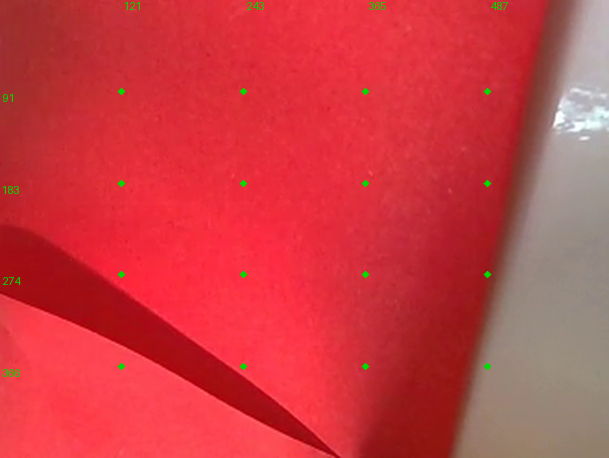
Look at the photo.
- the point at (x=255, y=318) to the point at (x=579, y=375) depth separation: 1.0 inches
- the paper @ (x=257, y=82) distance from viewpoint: 3.6 inches
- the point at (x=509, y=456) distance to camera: 3.1 inches
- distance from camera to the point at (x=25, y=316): 5.2 inches
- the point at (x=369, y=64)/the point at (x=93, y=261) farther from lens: the point at (x=93, y=261)
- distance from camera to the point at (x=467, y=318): 3.1 inches
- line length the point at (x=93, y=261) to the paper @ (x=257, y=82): 1.8 inches
